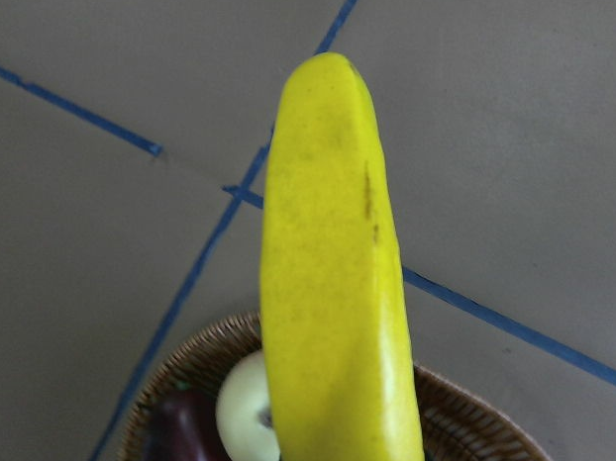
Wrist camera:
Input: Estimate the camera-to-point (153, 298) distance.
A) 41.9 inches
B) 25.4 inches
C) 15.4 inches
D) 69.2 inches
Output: C
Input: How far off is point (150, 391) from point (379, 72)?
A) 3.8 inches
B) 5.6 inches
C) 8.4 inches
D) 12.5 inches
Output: D
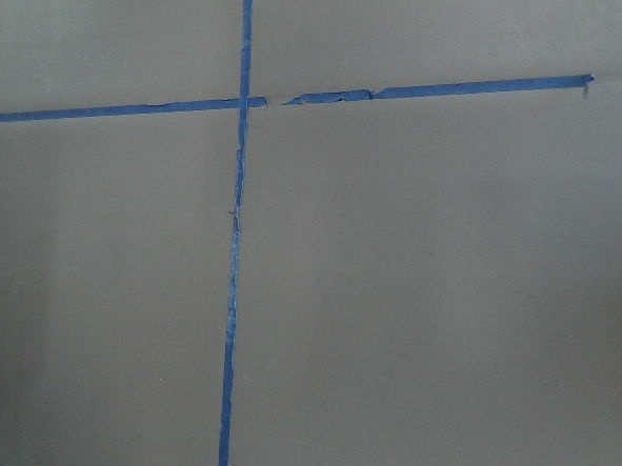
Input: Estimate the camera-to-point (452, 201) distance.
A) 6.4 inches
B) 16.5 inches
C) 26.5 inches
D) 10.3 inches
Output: B
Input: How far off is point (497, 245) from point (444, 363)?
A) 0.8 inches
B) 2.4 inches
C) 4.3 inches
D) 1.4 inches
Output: C
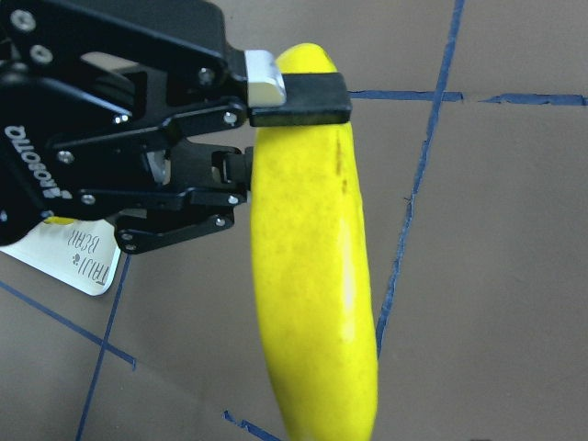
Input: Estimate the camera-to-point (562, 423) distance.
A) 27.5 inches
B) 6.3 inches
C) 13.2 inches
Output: C
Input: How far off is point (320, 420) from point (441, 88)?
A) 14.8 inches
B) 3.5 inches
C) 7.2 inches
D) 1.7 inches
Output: A
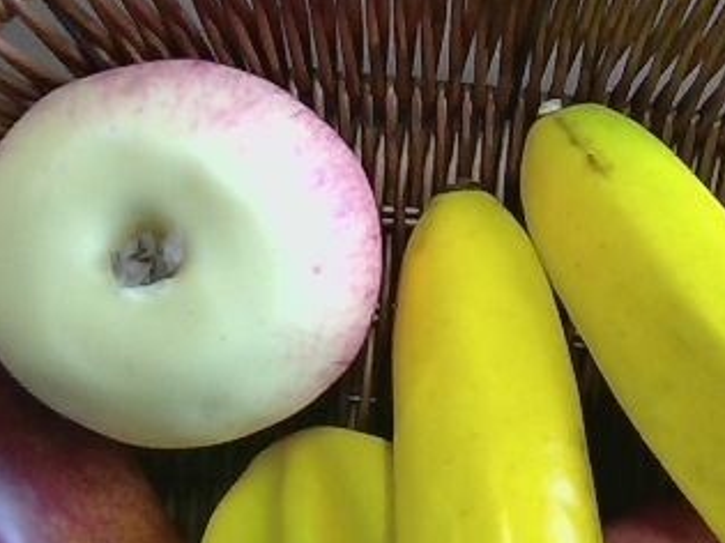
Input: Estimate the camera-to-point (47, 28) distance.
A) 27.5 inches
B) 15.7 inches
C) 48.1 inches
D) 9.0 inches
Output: D
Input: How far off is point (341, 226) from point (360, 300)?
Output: 0.6 inches.
